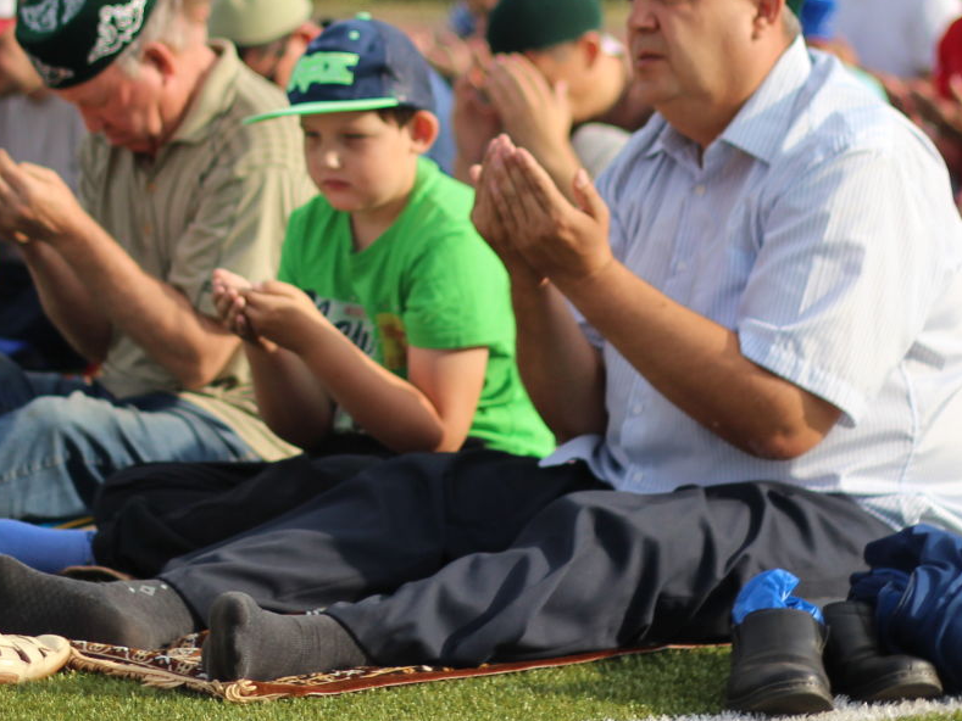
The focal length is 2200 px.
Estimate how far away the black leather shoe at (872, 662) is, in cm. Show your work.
Opposite edges: (825, 666), (934, 667)
Real size across the line of sight ~ 19.3 cm
Size in the image = sqrt((934 - 825)**2 + (667 - 666)**2) = 109 px
Distance from the camera = focal length * real size / size in the image = 2200 * 19.3 / 109 = 389.5 cm
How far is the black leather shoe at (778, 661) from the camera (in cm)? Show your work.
Opposite edges: (724, 696), (833, 696)
Real size across the line of sight ~ 18.9 cm
Size in the image = 833 - 724 = 109 px
Distance from the camera = focal length * real size / size in the image = 2200 * 18.9 / 109 = 381.5 cm
